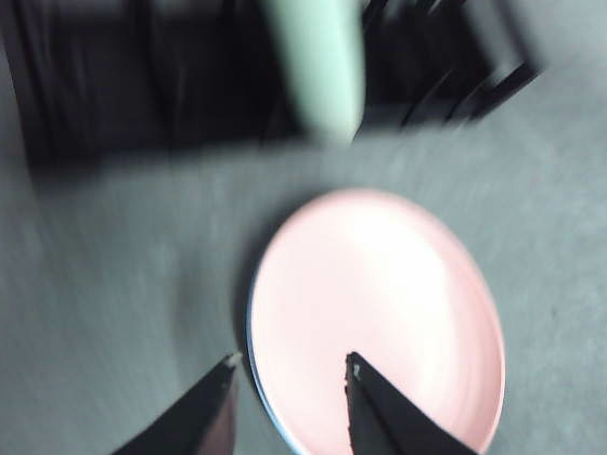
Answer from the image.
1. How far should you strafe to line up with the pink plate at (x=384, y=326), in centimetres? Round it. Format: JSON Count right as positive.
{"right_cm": 7}
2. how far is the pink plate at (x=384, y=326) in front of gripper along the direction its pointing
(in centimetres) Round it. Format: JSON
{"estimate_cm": 23}
